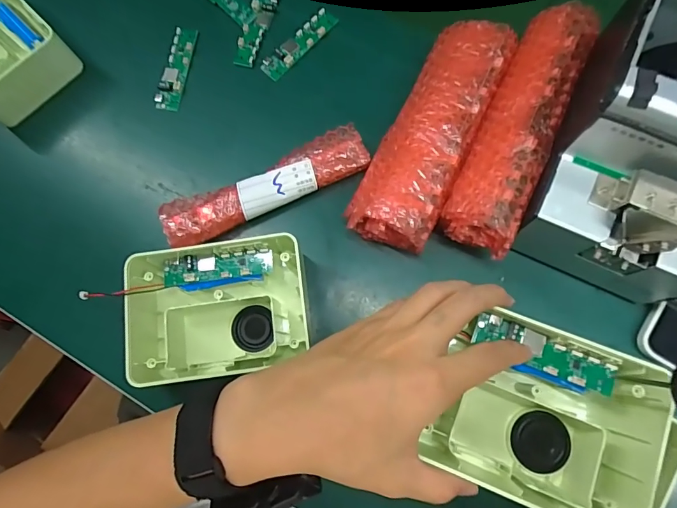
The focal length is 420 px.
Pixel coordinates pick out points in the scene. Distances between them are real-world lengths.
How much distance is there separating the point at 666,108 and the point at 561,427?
8.25 inches

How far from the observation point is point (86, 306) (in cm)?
44.6

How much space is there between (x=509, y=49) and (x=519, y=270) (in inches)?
7.58

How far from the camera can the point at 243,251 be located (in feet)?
1.152

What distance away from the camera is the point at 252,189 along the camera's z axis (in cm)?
37.4

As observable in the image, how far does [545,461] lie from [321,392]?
0.169m

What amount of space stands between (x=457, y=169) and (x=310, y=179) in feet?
0.416

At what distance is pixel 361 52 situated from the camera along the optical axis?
43.7 cm

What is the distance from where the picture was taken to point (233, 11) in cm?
43.2

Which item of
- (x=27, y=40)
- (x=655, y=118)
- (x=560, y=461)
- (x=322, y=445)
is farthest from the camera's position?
(x=27, y=40)

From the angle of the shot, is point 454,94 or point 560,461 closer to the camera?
point 560,461

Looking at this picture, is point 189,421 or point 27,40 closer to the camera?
point 189,421

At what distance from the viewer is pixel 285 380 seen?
0.235m

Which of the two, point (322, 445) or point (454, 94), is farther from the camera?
point (454, 94)

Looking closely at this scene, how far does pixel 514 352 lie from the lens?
253mm

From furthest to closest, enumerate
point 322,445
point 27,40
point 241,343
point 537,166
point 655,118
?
point 27,40
point 241,343
point 537,166
point 655,118
point 322,445

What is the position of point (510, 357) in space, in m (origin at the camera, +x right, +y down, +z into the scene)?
(0.103, 0.062, 0.250)

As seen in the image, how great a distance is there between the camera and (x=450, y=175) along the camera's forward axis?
335mm

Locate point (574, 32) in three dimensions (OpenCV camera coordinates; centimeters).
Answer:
(18.8, -17.6, 33.2)

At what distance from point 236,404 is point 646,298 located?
1.070 ft

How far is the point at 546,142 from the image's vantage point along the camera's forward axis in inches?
12.56

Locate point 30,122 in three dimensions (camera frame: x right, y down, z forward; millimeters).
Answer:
(-319, -137, 433)
